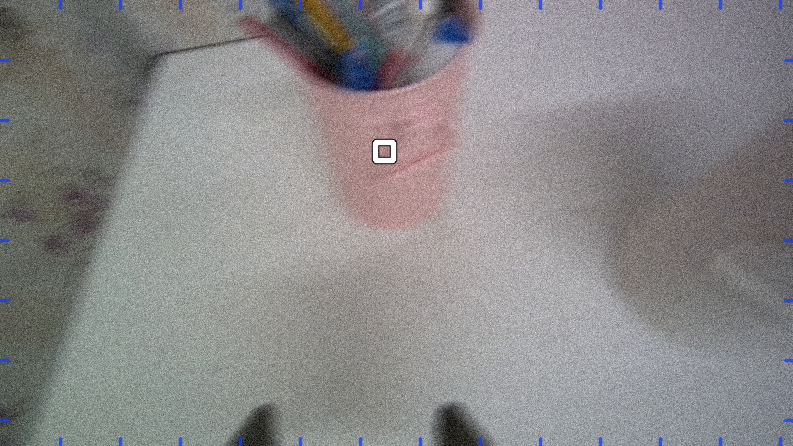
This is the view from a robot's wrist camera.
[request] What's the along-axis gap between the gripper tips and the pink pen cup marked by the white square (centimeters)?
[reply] around 9.7 cm
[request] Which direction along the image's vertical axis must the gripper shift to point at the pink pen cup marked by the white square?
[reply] up
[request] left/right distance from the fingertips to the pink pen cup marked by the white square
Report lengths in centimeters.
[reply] right 1.1 cm
